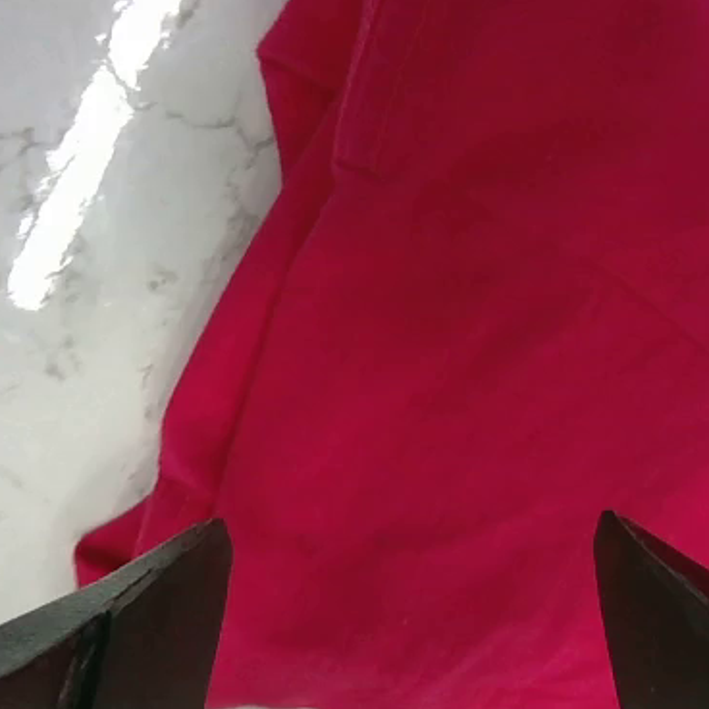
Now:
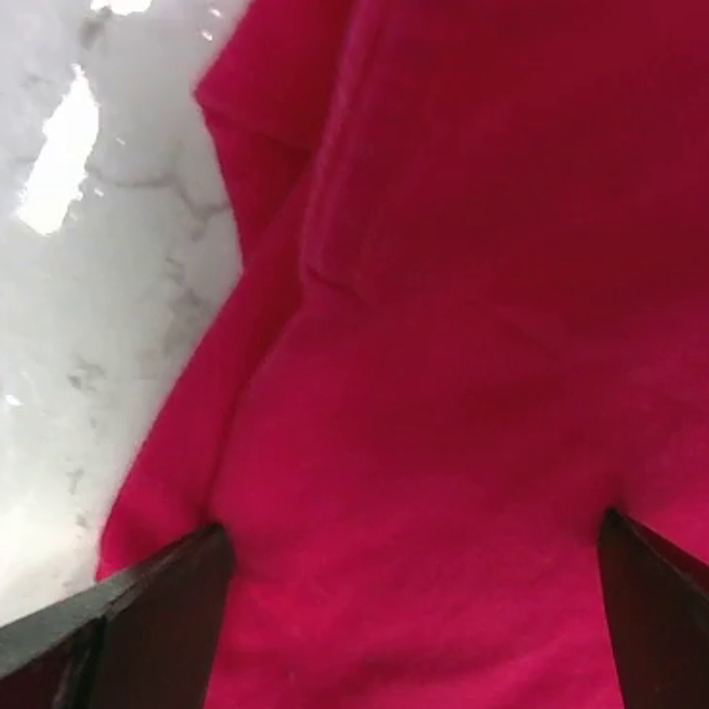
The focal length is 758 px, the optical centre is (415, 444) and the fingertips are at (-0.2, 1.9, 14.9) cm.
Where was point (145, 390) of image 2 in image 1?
[206, 293]
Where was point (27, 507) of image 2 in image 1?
[104, 403]
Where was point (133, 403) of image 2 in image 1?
[196, 305]
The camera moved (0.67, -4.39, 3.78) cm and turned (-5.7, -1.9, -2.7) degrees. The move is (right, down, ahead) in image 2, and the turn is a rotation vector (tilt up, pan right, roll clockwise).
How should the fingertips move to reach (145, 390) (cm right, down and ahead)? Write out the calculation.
Match in image 1: (206, 293)
Lens distortion: small
Corrected for the turn = (206, 293) rotated by (5.7, 1.9, 2.7) degrees = (237, 205)
Shift in y = 205 - 390 = -185 px
Pixels from centre = 205 - 444 = -239 px
Depth = (focal length * move down - pixels from centre * move ahead) / shift = (758 * (-4.39) - (-239) * 3.78) / (-185) = (-3327.62 - (-903.42)) / (-185) = -2424.2 / (-185) = 13.1 cm
Right of the camera = (x - centre x) * depth / focal length = (145 - 415) * 13.1 / 758 = -4.7 cm
Down from the camera = (y - centre y) * depth / focal length = (390 - 444) * 13.1 / 758 = -0.9 cm
Offset = (right, down, depth) - fingertips = (-4.7, -0.9, 13.1) - (-0.2, 1.9, 14.9) = (-4.5, -2.8, -1.8) cm
If I closed now, would that point be between the fingertips? no
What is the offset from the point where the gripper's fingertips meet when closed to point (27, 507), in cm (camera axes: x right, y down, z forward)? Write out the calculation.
Match in image 1: (104, 403)
Lens distortion: small
Corrected for the turn = (104, 403) rotated by (5.7, 1.9, 2.7) degrees = (134, 314)
Shift in y = 314 - 507 = -193 px
Pixels from centre = 314 - 444 = -130 px
Depth = (focal length * move down - pixels from centre * move ahead) / shift = (758 * (-4.39) - (-130) * 3.78) / (-193) = (-3327.62 - (-491.4)) / (-193) = -2836.22 / (-193) = 14.7 cm
Right of the camera = (x - centre x) * depth / focal length = (27 - 415) * 14.7 / 758 = -7.5 cm
Down from the camera = (y - centre y) * depth / focal length = (507 - 444) * 14.7 / 758 = 1.2 cm
Offset = (right, down, depth) - fingertips = (-7.5, 1.2, 14.7) - (-0.2, 1.9, 14.9) = (-7.3, -0.7, -0.2) cm
If I closed now, would that point be between the fingertips? no
